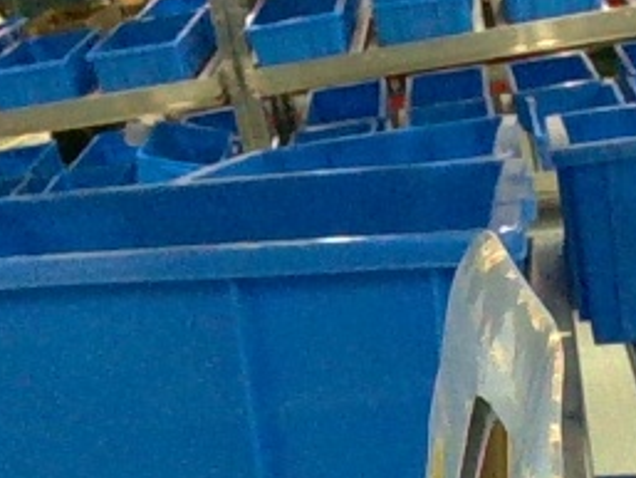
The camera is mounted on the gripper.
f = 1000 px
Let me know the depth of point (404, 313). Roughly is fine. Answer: Approximately 48 cm.
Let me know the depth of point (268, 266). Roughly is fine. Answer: Approximately 48 cm.
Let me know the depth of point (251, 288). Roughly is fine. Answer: Approximately 49 cm.
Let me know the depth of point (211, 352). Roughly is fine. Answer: Approximately 51 cm.
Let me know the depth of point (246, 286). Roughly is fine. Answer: Approximately 49 cm.
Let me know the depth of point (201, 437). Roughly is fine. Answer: Approximately 52 cm.
